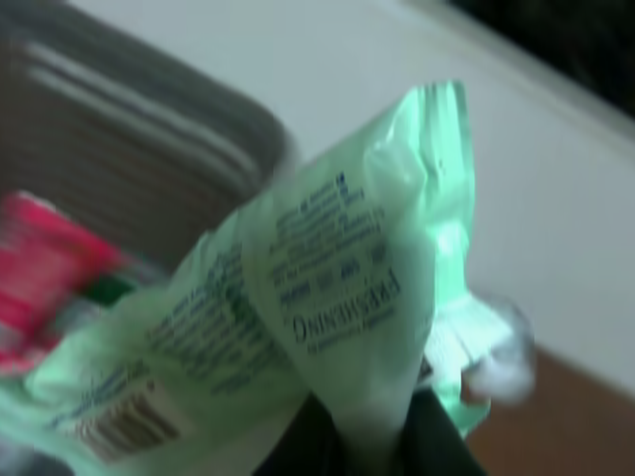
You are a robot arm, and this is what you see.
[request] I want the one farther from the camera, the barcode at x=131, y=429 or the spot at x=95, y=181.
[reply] spot at x=95, y=181
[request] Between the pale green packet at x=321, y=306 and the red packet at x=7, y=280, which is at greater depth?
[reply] red packet
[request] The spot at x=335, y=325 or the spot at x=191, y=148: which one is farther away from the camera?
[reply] spot at x=191, y=148
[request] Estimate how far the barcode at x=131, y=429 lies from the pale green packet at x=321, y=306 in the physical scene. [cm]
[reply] 7.2
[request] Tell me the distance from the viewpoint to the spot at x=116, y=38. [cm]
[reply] 44.5
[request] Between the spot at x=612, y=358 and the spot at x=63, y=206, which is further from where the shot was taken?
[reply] spot at x=612, y=358
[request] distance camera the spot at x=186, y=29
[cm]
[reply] 53.3
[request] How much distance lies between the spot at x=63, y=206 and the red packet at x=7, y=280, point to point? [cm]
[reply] 11.2
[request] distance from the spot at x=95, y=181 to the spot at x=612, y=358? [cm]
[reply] 81.4
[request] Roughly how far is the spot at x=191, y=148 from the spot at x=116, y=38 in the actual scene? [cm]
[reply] 12.8
